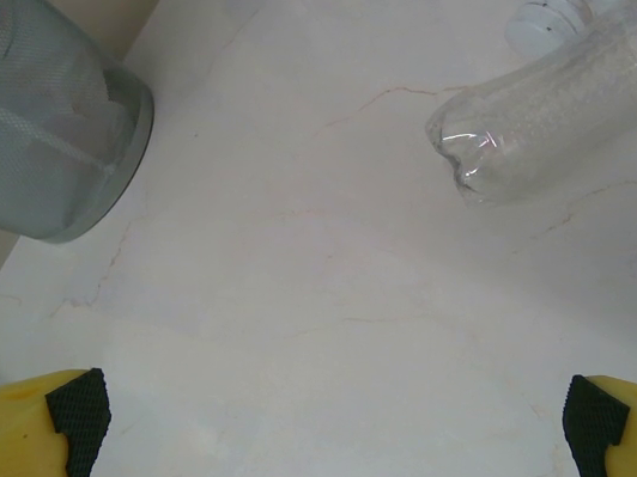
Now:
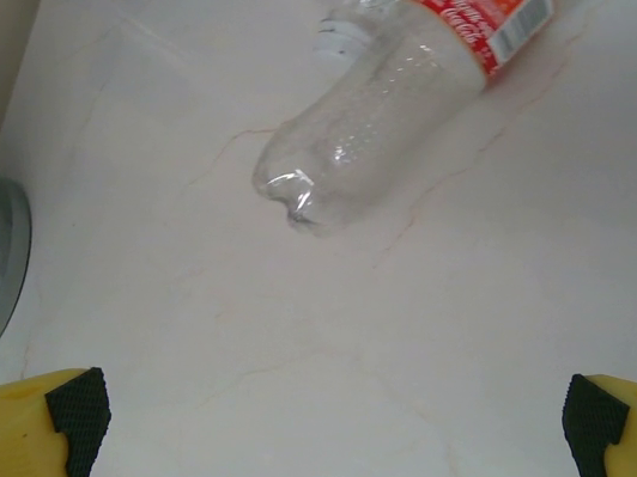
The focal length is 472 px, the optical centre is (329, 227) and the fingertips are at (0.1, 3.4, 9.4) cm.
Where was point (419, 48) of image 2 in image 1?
out of view
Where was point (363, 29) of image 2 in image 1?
[577, 11]
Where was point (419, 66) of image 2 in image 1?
out of view
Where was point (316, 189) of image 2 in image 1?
[490, 158]
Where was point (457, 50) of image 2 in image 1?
out of view
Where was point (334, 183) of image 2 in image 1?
[513, 156]
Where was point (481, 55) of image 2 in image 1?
out of view
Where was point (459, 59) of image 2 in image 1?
out of view
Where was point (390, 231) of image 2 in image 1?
[541, 221]
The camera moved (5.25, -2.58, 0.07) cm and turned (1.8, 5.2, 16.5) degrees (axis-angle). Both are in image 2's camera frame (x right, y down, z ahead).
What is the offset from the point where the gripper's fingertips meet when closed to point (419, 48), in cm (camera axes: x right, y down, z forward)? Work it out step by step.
Match in image 1: out of view, so can't triangulate
Depth ≈ 21.2 cm
Right of the camera = (x - centre x) × depth / focal length = (419 - 329) × 21.2 / 472 = 4.0 cm
Down from the camera = (y - centre y) × depth / focal length = (48 - 227) × 21.2 / 472 = -8.0 cm
Offset = (right, down, depth) - fingertips = (4.0, -8.0, 21.2) - (0.1, 3.4, 9.4) = (3.9, -11.4, 11.8) cm
Between the fingers? no
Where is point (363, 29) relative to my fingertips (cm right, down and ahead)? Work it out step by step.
Match in image 1: (577, 11)
Lens distortion: small
Corrected for the turn = (577, 11) rotated by (-1.8, -5.2, -16.5) degrees = (457, -16)
Shift in x = 457 - 363 = 94 px
Pixels from centre = 457 - 329 = 128 px
Depth = (focal length × move right - pixels from centre × move ahead) / shift = (472 × 5.25 - 128 × 0.07) / 94 = (2478 - 8.96) / 94 = 2469.04 / 94 = 26.3 cm
Right of the camera = (x - centre x) × depth / focal length = (363 - 329) × 26.3 / 472 = 1.9 cm
Down from the camera = (y - centre y) × depth / focal length = (29 - 227) × 26.3 / 472 = -11.0 cm
Offset = (right, down, depth) - fingertips = (1.9, -11.0, 26.3) - (0.1, 3.4, 9.4) = (1.8, -14.4, 16.9) cm
Between the fingers? no
